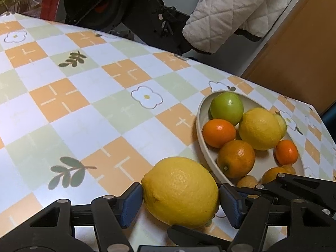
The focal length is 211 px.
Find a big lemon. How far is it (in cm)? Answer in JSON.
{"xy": [180, 191], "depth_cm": 13.9}
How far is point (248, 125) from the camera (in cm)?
26.3
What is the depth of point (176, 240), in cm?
14.2
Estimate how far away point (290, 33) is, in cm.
51.2
